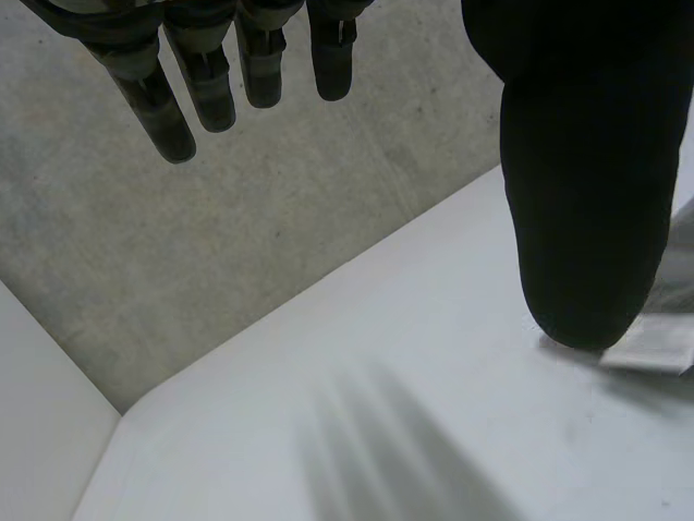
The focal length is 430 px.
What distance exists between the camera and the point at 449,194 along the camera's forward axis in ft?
2.453

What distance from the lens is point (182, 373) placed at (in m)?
0.667

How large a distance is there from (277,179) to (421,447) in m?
0.490

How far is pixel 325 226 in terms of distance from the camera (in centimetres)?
70.4

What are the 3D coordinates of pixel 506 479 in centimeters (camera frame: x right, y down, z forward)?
(8.6, 11.8, 22.9)

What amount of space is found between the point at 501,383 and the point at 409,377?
86mm

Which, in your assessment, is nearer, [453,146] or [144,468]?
[144,468]

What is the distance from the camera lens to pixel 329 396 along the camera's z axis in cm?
39.5

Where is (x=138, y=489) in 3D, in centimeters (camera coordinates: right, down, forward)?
(-20.9, 23.1, 42.5)

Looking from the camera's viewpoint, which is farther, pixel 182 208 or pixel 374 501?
pixel 182 208

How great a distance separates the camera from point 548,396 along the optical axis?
263 mm

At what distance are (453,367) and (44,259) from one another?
0.590 meters

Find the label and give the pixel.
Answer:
(653,346)

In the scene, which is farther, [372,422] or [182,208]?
[182,208]

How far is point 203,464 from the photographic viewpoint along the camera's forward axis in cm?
40.2

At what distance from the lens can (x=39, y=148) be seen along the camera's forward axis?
0.584 m

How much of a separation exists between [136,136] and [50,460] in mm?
426

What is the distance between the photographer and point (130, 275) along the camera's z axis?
641 mm
